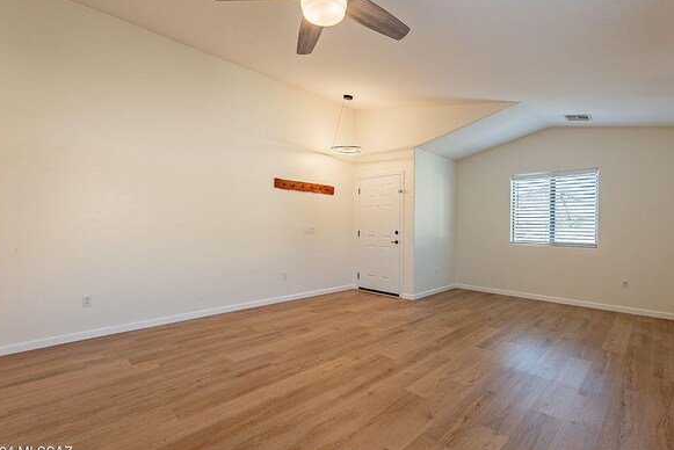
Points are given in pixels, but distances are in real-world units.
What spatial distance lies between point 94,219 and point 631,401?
5.12m

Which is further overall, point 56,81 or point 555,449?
point 56,81

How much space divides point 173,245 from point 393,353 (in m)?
2.96

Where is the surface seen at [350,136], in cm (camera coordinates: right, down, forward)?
(27, -168, 615)

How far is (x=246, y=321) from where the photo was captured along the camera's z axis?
4.17m

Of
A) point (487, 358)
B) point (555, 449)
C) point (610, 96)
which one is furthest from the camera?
point (610, 96)

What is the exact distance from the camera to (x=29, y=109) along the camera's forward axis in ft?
10.5

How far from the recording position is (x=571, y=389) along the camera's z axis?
2518 mm

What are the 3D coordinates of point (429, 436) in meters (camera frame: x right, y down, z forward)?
(0.56, 1.27, 1.92)

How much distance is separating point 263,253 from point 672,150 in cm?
610

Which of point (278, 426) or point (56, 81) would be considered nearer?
point (278, 426)

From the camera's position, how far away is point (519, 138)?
19.3ft

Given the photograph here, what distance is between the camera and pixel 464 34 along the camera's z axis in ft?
9.29

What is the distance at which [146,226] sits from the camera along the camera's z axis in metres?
3.90

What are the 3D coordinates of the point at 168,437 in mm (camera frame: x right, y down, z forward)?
(-978, 1241, 1898)

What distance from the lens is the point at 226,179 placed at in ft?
15.1

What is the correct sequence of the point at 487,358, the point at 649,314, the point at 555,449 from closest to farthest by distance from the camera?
the point at 555,449
the point at 487,358
the point at 649,314

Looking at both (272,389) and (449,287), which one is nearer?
(272,389)

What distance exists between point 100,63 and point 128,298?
2.63 m

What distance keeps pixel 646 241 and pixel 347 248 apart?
4.68 m

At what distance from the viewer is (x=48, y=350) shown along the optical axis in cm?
317

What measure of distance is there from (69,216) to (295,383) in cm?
291

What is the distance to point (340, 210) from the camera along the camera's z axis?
6.21 m
